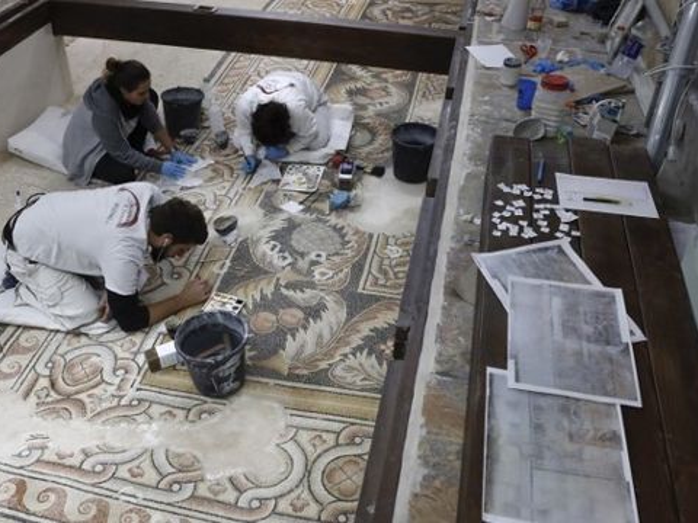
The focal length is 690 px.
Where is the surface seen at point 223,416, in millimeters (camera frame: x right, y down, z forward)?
(-405, 498, 2184)

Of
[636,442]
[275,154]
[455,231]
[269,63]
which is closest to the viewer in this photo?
[636,442]

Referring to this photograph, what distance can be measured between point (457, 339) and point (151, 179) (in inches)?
86.9

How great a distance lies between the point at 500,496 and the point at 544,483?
0.25 feet

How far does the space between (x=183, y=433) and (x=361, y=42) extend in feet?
6.97

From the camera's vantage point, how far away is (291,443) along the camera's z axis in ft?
6.94

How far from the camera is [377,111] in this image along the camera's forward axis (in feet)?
12.7

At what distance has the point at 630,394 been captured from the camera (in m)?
1.29

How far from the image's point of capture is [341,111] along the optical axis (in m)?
3.74

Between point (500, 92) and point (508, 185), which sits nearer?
point (508, 185)

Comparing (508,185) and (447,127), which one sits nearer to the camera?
(508,185)

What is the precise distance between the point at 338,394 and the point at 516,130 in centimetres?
102

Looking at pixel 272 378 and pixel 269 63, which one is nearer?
pixel 272 378

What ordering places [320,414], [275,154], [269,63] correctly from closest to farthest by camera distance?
[320,414]
[275,154]
[269,63]

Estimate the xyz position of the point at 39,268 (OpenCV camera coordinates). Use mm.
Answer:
(-1141, 24, 2467)

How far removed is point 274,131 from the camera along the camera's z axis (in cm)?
324

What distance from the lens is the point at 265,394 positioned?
2264mm

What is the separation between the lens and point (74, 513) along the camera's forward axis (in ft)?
6.22

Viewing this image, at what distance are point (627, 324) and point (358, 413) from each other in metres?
1.02

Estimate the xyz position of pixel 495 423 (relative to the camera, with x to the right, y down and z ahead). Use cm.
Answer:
(26, 29, 125)

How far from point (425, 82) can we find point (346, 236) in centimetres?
166

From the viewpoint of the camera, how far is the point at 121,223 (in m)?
2.26

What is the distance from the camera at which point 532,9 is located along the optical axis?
326 cm
